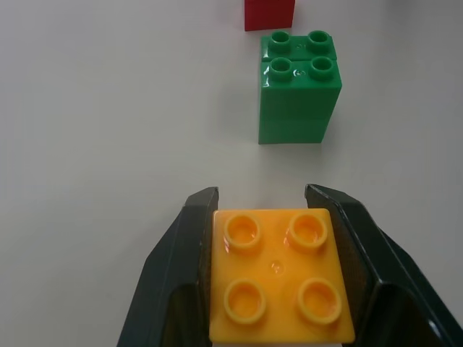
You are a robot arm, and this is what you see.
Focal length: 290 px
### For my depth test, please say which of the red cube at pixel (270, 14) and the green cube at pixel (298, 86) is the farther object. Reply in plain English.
Seen from the camera, of the red cube at pixel (270, 14) and the green cube at pixel (298, 86) the further one is the red cube.

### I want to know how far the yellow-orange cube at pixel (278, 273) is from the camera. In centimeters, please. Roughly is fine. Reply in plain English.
Seen from the camera, the yellow-orange cube at pixel (278, 273) lies at a depth of 7 centimeters.

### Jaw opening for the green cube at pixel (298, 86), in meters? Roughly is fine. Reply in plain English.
The breadth of the green cube at pixel (298, 86) is about 0.03 meters.

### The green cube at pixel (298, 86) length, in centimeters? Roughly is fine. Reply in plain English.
The longest visible dimension of the green cube at pixel (298, 86) is 5 centimeters.

